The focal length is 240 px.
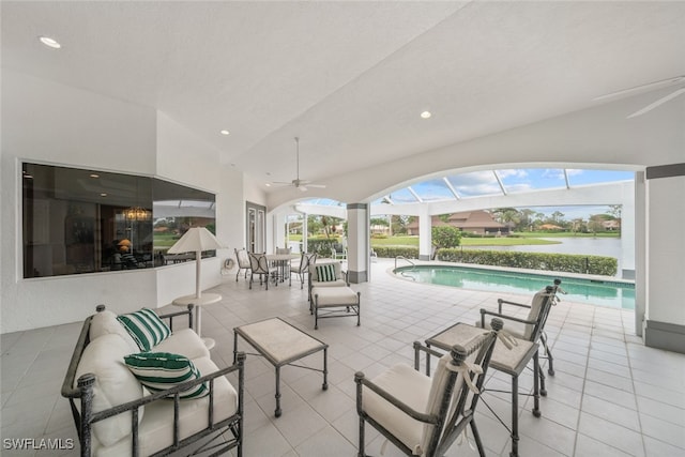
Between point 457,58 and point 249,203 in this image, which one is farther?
point 249,203

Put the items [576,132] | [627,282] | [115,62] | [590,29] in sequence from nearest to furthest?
1. [590,29]
2. [115,62]
3. [576,132]
4. [627,282]

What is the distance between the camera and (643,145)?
324 centimetres

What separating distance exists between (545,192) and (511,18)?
8.35 metres

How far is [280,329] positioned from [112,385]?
5.34 ft

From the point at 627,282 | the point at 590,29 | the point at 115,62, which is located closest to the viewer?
the point at 590,29

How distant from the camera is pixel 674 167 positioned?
3.04 meters

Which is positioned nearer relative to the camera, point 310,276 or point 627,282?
point 310,276

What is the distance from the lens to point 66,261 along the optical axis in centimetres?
366

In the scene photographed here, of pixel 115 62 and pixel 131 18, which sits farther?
pixel 115 62

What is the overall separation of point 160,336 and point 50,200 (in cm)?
324

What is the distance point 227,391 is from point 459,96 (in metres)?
4.19

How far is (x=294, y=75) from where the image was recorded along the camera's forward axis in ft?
9.90

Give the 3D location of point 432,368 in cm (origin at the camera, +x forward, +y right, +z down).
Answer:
(272, 101, 156)

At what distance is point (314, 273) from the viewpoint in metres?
4.68

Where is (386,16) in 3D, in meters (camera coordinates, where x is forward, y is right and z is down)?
(2.17, 0.40, -1.89)

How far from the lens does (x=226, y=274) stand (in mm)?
7395

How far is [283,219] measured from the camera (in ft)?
42.2

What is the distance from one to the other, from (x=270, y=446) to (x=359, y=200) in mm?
5854

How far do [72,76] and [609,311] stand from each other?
30.1 ft

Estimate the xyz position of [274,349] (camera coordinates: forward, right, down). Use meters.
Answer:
(2.27, -0.63, 1.12)

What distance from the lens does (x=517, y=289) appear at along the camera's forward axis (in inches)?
287

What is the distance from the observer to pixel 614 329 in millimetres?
3654
